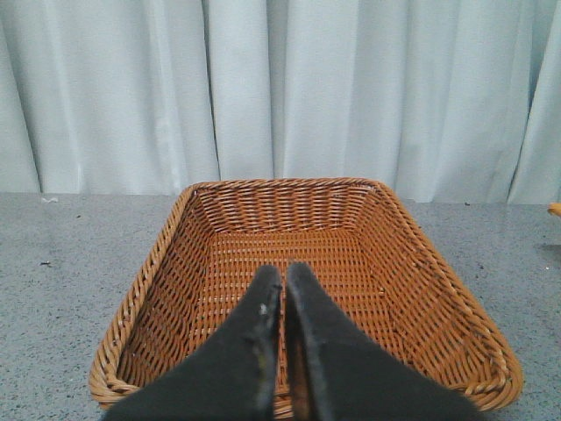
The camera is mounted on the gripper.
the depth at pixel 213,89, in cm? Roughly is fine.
approximately 60 centimetres

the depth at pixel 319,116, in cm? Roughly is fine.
approximately 61 centimetres

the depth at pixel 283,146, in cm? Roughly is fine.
approximately 64 centimetres

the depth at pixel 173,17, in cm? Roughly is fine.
approximately 56 centimetres

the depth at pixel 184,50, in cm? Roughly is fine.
approximately 57 centimetres

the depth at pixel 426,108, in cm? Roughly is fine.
approximately 62 centimetres

